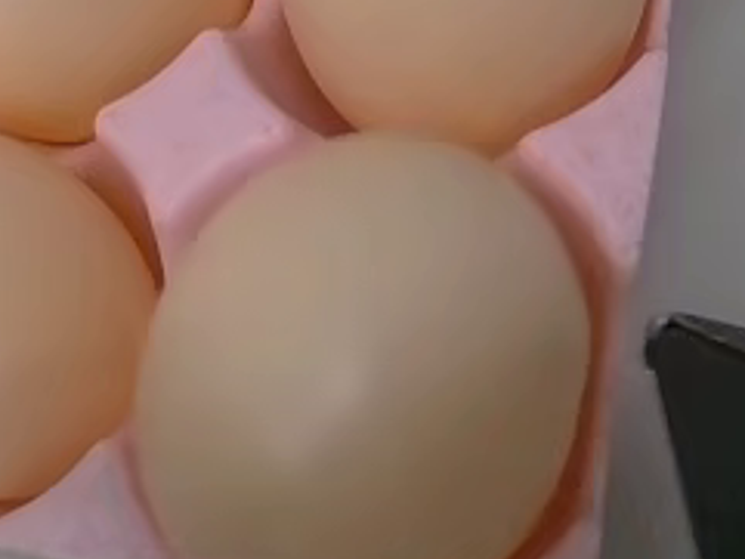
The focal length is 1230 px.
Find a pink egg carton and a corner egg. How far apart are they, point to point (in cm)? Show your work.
Pink egg carton: pixel (205, 125), depth ≈ 12.5 cm
Corner egg: pixel (369, 378), depth ≈ 9.3 cm
Difference across the image ≈ 2.7 cm
Depth difference = 12.5 − 9.3 = 3.2 cm
Total distance = √(difference across the image² + depth difference²) = √(2.7² + 3.2²) = 4.2 cm
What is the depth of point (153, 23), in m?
0.132
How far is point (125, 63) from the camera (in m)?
0.132
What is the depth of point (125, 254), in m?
0.128
